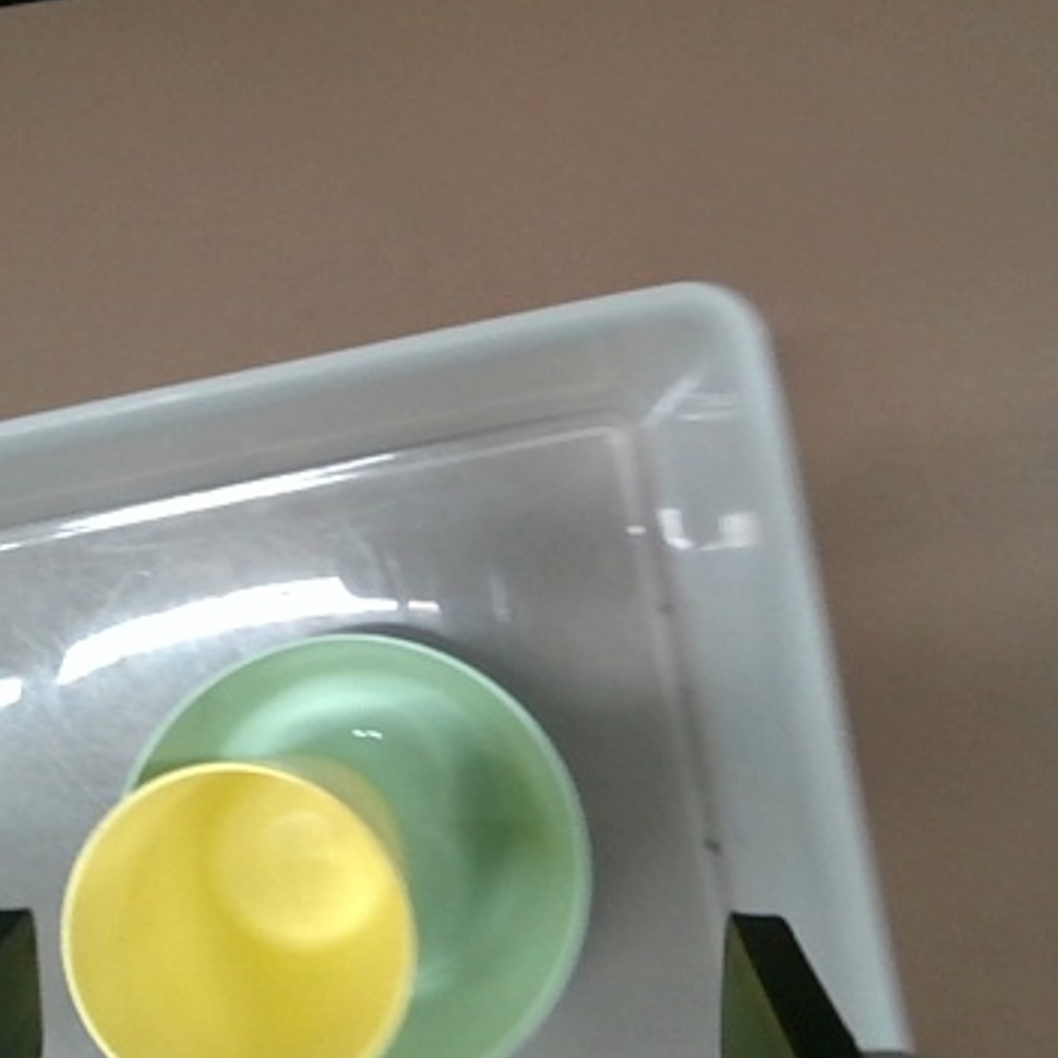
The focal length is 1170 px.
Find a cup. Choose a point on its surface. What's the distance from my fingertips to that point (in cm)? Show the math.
Where the fingertips would meet: at (381, 985), depth ≈ 16.4 cm
Cup: at (232, 939), depth ≈ 31.6 cm
Ahead = object depth - fingertip depth = 31.6 - 16.4 = 15.2 cm
Right of the fingertips ≈ -5.0 cm
Down from the fingertips ≈ 4.5 cm
Total distance = sqrt(ahead^2 + right^2 + down^2) = sqrt(15.2^2 + (-5.0)^2 + 4.5^2) = 16.6 cm
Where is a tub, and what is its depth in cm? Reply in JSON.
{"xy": [749, 416], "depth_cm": 24.5}
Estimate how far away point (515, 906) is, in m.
0.316
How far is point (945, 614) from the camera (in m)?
0.339
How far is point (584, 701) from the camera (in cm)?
34.0
